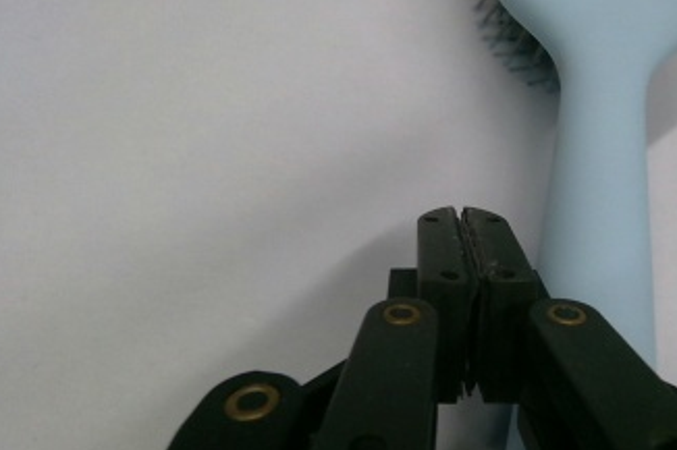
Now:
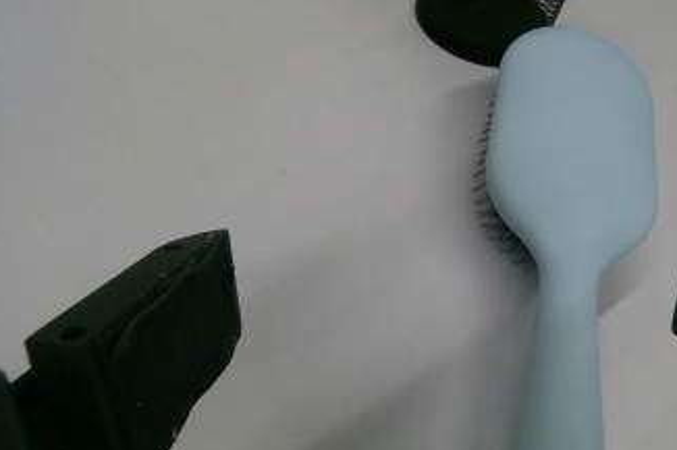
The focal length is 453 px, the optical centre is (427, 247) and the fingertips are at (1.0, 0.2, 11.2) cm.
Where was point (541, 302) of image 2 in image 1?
[563, 112]
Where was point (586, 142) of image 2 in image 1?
out of view
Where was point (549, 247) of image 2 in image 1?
[575, 43]
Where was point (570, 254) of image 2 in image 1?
[604, 47]
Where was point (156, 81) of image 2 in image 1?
out of view
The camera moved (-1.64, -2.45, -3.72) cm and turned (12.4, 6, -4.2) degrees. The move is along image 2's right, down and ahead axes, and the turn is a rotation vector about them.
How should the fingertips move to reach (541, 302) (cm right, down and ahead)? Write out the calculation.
In image 1: (563, 112)
Lens distortion: small
Without the rotation = (563, 112) rotated by (-12.4, -6, 4.2) degrees = (514, 224)
Shift in y = 224 − 302 = -78 px
Pixels from centre = 224 − 247 = -23 px
Depth = (focal length × move down − pixels from centre × move ahead) / shift = (453 × (-2.45) − (-23) × (-3.72)) / (-78) = (-1109.85 − 85.56) / (-78) = -1195.41 / (-78) = 15.3 cm
Right of the camera = (x − centre x) × depth / focal length = (541 − 427) × 15.3 / 453 = 3.9 cm
Down from the camera = (y − centre y) × depth / focal length = (302 − 247) × 15.3 / 453 = 1.9 cm
Offset = (right, down, depth) − fingertips = (3.9, 1.9, 15.3) − (1.0, 0.2, 11.2) = (2.9, 1.7, 4.1) cm
Between the fingers? no
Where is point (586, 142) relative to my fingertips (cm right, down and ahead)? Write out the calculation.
In image 1: out of view, so can't triangulate
Depth ≈ 17.8 cm
Right of the camera = (x − centre x) × depth / focal length = (586 − 427) × 17.8 / 453 = 6.2 cm
Down from the camera = (y − centre y) × depth / focal length = (142 − 247) × 17.8 / 453 = -4.1 cm
Offset = (right, down, depth) − fingertips = (6.2, -4.1, 17.8) − (1.0, 0.2, 11.2) = (5.2, -4.3, 6.6) cm
Between the fingers? no
